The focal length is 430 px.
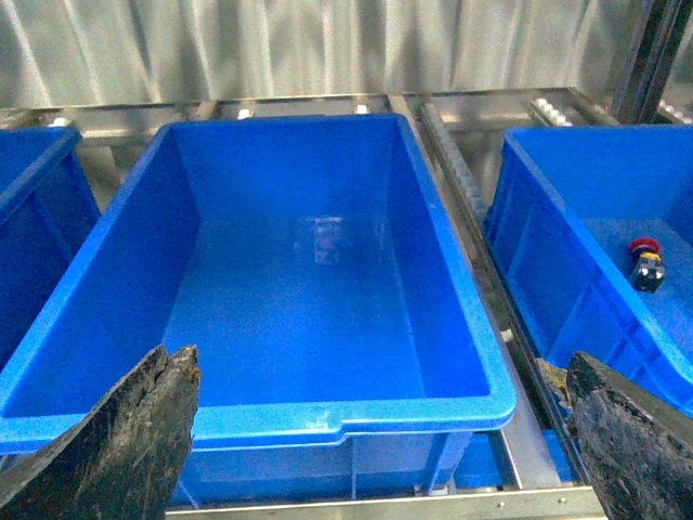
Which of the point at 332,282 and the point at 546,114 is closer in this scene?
the point at 332,282

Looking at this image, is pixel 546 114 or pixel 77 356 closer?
pixel 77 356

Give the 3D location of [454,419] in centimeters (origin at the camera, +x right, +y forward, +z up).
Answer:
(6.9, 27.5, -9.9)

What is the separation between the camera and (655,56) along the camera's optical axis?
871 mm

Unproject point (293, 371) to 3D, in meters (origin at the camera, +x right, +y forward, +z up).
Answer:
(-0.062, 0.502, -0.123)

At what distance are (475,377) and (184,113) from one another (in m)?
0.998

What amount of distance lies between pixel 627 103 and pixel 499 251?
23.15 inches

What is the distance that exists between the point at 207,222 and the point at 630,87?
0.912m

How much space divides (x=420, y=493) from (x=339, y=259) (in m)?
0.364

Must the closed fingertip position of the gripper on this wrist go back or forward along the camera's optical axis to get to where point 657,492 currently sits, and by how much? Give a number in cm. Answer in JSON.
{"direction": "back", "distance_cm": 2.8}

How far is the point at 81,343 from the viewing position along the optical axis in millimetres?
362

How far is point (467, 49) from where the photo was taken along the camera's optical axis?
1.061 metres

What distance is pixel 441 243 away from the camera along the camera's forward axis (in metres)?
0.423

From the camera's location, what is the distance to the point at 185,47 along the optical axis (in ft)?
3.383

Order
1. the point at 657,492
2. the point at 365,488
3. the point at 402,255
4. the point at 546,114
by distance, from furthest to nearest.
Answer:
the point at 546,114, the point at 402,255, the point at 365,488, the point at 657,492

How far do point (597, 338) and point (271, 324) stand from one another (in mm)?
368

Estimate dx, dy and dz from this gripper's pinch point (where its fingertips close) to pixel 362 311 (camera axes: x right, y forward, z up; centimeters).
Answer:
(1.3, 48.1, -4.0)

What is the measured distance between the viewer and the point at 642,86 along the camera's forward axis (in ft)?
2.951

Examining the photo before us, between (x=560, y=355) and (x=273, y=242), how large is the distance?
449 mm

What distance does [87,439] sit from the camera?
0.229ft

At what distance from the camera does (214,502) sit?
38.0 cm

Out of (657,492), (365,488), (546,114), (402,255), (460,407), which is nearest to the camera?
(657,492)

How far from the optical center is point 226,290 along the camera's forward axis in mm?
611

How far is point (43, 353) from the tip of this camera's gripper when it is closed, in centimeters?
32.5

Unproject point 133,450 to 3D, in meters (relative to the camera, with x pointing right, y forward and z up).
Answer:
(-0.037, 0.075, -0.032)

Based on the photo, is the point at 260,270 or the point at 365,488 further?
the point at 260,270

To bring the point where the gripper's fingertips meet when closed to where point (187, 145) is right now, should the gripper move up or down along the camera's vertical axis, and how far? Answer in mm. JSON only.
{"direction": "up", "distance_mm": 209}
